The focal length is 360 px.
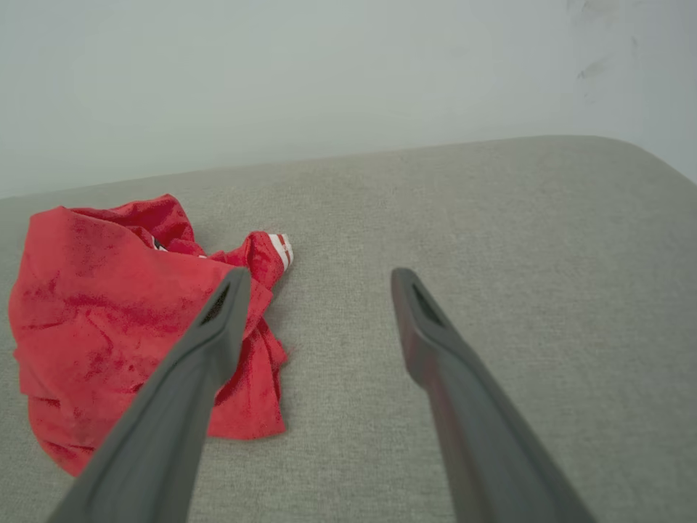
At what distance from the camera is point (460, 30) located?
0.513 metres

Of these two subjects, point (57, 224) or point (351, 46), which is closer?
point (57, 224)

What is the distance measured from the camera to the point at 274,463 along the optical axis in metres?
0.193

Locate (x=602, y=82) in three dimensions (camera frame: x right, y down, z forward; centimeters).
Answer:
(38.8, -27.5, 56.1)

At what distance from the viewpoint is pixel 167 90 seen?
0.555m

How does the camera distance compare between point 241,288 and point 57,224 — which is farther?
point 57,224

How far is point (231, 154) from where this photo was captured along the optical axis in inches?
24.81

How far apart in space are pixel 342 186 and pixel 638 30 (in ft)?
1.655

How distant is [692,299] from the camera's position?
25.1cm

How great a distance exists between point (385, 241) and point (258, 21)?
416 mm

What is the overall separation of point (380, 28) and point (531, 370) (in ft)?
1.634

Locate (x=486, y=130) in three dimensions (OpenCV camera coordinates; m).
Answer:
(0.228, -0.220, 0.610)

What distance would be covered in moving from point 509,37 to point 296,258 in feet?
1.562

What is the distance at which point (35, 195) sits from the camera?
493mm

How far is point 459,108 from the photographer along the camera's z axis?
1.920 feet

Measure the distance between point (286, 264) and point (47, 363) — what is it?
6.42 inches

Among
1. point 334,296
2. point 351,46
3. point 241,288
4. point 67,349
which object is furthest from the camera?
point 351,46

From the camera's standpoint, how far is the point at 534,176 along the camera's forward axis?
37.3 centimetres

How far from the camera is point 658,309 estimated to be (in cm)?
24.6

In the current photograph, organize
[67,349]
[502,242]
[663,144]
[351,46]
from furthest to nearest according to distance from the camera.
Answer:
[663,144], [351,46], [502,242], [67,349]

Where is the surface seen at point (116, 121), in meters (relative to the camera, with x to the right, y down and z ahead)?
(-0.413, -0.250, 0.587)

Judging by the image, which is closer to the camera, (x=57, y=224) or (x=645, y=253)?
(x=57, y=224)

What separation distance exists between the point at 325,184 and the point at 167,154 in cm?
40.8
